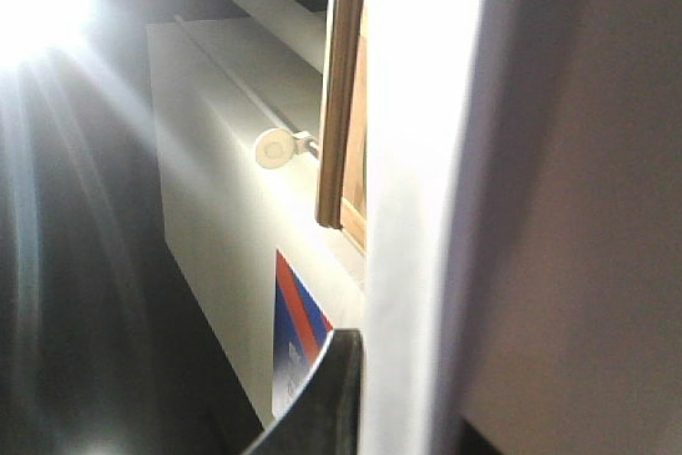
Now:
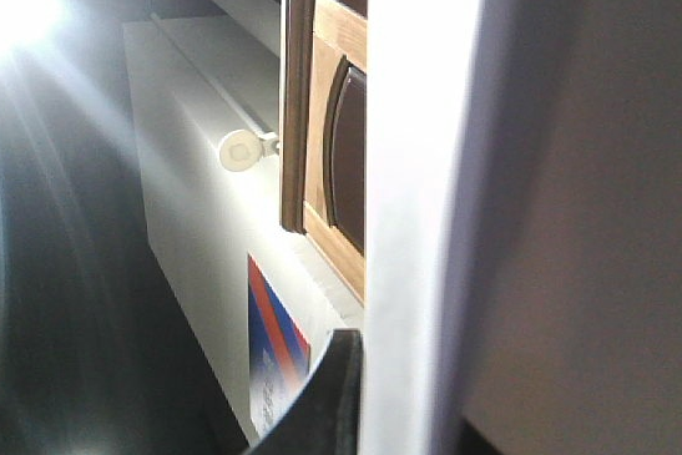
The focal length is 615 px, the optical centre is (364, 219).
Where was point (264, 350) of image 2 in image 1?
[291, 345]
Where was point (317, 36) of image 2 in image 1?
[363, 38]
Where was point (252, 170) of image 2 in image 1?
[285, 167]
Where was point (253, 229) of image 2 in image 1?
[284, 226]
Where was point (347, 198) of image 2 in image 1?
hidden
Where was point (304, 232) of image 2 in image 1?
[340, 227]
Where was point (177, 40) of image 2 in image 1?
[201, 41]
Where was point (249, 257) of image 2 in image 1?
[278, 252]
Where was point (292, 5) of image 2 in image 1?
[339, 6]
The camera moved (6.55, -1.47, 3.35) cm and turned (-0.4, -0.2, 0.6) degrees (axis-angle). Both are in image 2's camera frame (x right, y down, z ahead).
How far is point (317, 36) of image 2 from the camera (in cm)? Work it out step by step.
Same point in image 1: (363, 38)
Lens distortion: small
Corrected for the turn = (363, 38) rotated by (0.4, 0.2, -0.6) degrees = (363, 33)
Parallax in x = 363 − 317 = 46 px
Pixels from centre = 363 − 364 = -1 px
Depth = (focal length × move right − pixels from centre × move ahead) ÷ parallax = (615 × 6.55 − (-1) × 3.35) ÷ 46 = (4028.25 − (-3.35)) ÷ 46 = 4031.6 ÷ 46 = 87.6 cm
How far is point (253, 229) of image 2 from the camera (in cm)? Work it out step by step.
Same point in image 1: (284, 226)
Lens distortion: small
Corrected for the turn = (284, 226) rotated by (0.4, 0.2, -0.6) degrees = (286, 223)
Parallax in x = 286 − 253 = 33 px
Pixels from centre = 286 − 364 = -78 px
Depth = (focal length × move right − pixels from centre × move ahead) ÷ parallax = (615 × 6.55 − (-78) × 3.35) ÷ 33 = (4028.25 − (-261.3)) ÷ 33 = 4289.55 ÷ 33 = 130.0 cm
